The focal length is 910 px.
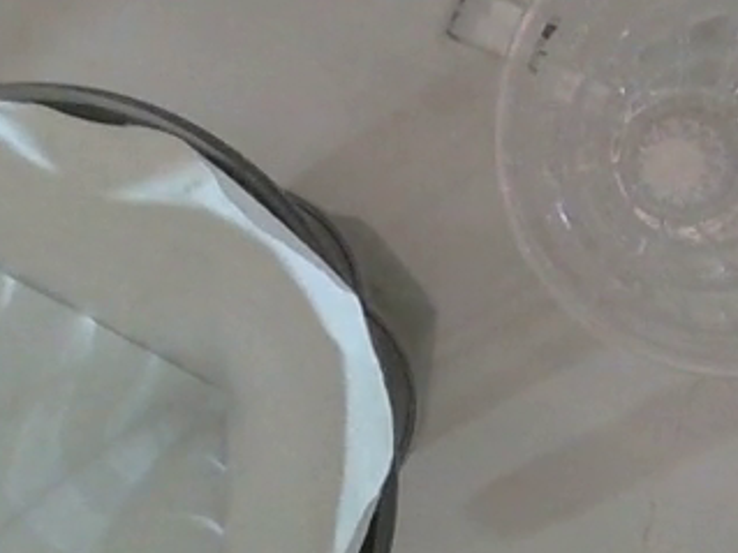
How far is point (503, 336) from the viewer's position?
0.28 m

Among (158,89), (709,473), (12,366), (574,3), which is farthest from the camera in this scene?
(158,89)

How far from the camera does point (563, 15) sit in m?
0.21

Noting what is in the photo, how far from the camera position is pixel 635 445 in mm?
279

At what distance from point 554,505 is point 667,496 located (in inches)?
1.34

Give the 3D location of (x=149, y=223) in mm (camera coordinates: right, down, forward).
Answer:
(-31, -8, 129)

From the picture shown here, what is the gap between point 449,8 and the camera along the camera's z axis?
284 millimetres

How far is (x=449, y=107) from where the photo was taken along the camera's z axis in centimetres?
28.4

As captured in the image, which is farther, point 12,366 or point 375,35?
point 375,35

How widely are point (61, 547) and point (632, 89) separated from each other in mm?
204

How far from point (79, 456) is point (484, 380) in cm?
14.8

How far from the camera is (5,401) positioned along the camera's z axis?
0.513 ft

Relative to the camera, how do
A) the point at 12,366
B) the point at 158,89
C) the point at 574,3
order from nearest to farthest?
the point at 12,366 → the point at 574,3 → the point at 158,89

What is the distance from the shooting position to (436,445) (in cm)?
28.8

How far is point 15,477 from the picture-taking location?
159 mm

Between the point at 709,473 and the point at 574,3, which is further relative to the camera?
the point at 709,473

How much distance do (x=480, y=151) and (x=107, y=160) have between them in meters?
0.18

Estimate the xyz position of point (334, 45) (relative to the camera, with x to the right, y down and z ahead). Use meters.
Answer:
(-0.011, -0.072, 0.289)

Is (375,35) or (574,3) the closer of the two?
(574,3)

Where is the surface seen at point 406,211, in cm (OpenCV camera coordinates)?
(1.1, -2.0, 28.7)

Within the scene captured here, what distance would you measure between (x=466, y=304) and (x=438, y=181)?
1.54 inches

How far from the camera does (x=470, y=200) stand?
0.932ft

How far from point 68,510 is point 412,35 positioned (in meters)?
0.18
